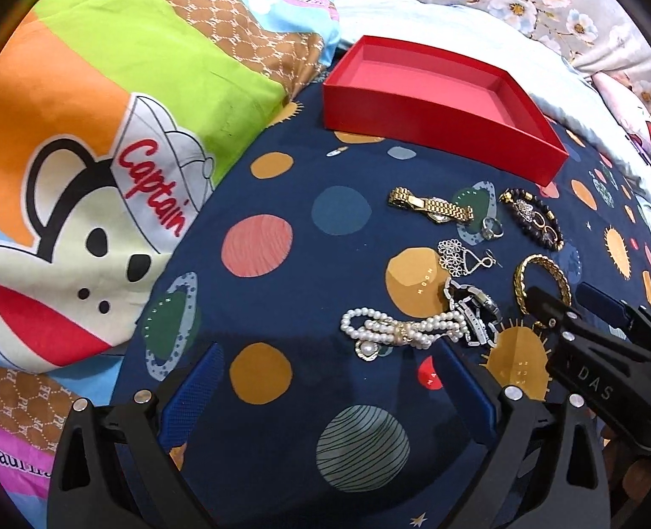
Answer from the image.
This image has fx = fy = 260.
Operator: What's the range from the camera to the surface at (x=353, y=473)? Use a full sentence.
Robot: The image puts the surface at (x=353, y=473) at a depth of 10.3 centimeters.
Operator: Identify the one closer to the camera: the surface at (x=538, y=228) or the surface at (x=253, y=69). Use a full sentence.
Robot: Between the surface at (x=253, y=69) and the surface at (x=538, y=228), the nearer to the camera turns out to be the surface at (x=538, y=228).
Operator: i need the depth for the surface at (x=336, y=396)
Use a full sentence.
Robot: The image puts the surface at (x=336, y=396) at a depth of 12.5 centimeters.
